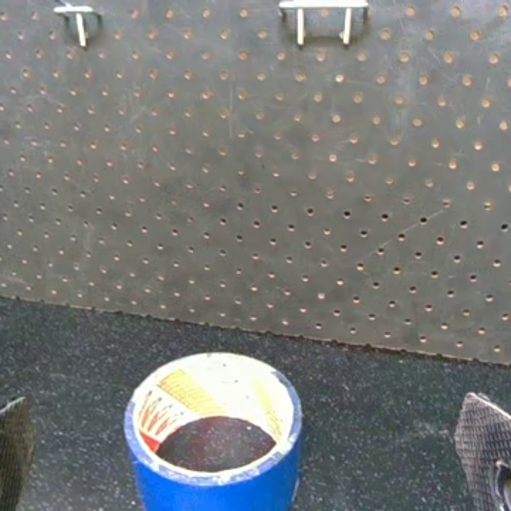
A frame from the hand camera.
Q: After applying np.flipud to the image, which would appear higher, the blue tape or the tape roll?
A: The blue tape.
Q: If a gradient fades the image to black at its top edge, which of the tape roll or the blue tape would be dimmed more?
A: The tape roll.
